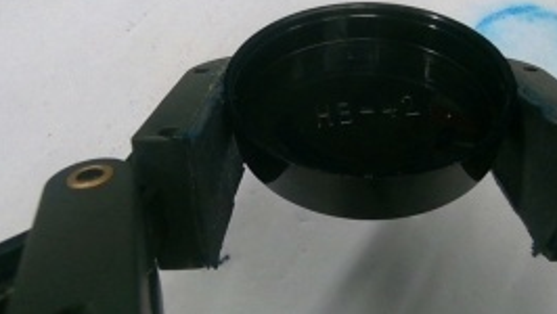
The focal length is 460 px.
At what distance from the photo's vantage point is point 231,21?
0.194 metres

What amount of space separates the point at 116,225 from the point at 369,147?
0.051 metres

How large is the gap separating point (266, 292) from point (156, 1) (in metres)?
0.145

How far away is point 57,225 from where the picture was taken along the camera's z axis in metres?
0.068

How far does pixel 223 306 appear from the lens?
0.463 feet

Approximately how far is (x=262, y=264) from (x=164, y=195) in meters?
0.071

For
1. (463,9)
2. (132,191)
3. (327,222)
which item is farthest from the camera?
(463,9)

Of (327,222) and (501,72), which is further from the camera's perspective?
(327,222)

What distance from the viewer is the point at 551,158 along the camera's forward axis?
74mm

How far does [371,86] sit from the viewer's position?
0.332 ft

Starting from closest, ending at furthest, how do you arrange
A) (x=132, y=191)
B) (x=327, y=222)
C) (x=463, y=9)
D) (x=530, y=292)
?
(x=132, y=191), (x=530, y=292), (x=327, y=222), (x=463, y=9)

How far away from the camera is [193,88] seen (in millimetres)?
92

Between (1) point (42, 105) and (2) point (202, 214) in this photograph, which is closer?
(2) point (202, 214)

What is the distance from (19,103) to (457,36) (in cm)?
18.4

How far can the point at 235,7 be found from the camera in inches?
7.78

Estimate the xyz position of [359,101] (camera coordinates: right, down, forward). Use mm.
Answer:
(18, -12, 100)

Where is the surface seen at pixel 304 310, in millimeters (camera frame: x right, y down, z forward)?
(8, 44, 134)

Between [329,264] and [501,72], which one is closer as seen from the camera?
[501,72]

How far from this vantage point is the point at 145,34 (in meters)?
0.205

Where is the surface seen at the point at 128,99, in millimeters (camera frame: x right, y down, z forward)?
(-59, -23, 190)

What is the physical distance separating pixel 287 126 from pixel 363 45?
2.7cm

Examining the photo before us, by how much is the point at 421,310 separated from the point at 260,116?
7.1 cm

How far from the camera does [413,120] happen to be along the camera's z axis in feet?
0.312
